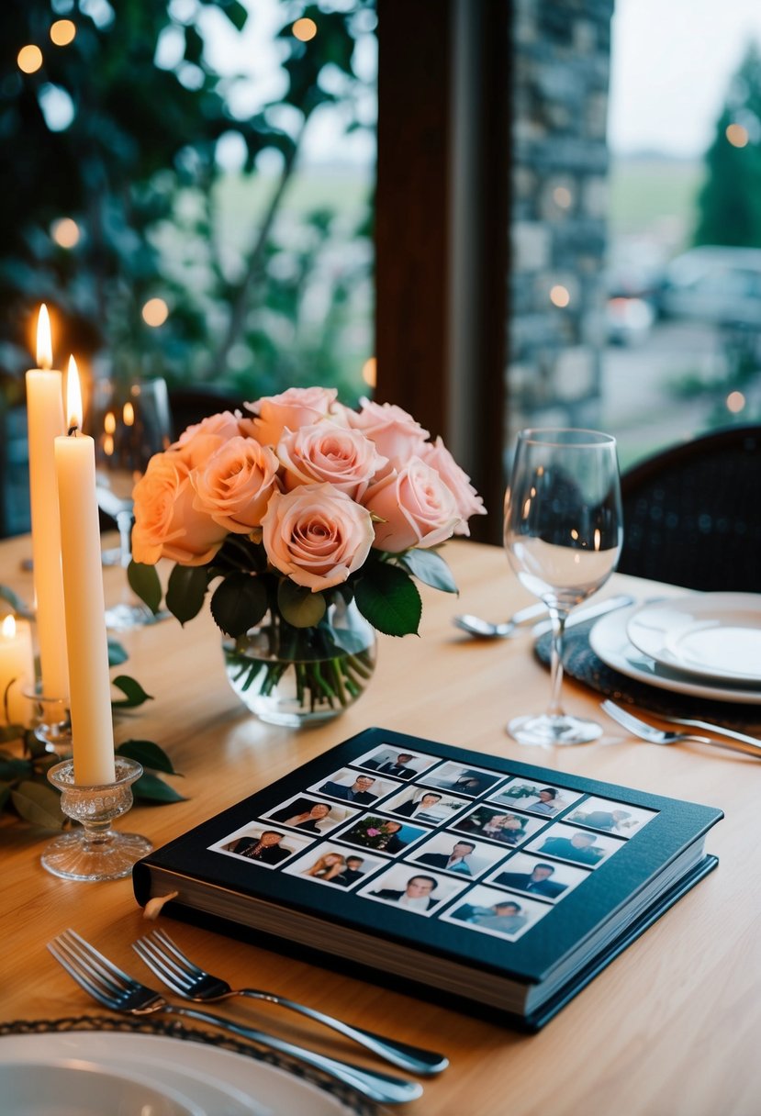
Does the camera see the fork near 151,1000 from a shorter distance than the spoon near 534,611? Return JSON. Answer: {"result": true}
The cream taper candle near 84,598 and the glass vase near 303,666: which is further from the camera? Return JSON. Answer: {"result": "glass vase"}
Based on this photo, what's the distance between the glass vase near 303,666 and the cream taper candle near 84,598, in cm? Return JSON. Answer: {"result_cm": 25.2}
